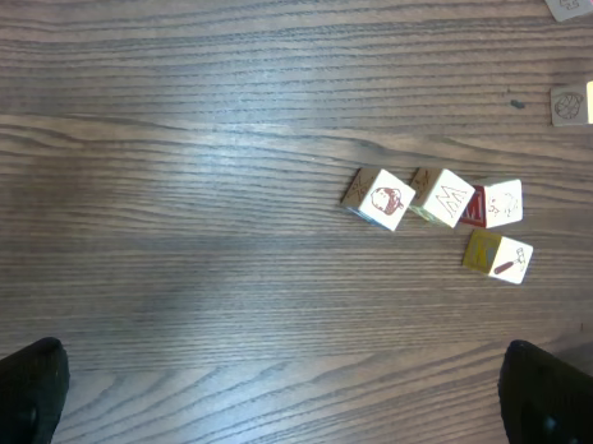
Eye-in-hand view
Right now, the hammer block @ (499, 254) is 0.25 metres from the gripper tips.
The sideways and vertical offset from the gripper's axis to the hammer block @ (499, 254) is 0.16 metres right and 0.08 metres down.
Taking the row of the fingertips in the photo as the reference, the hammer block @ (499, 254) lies above it.
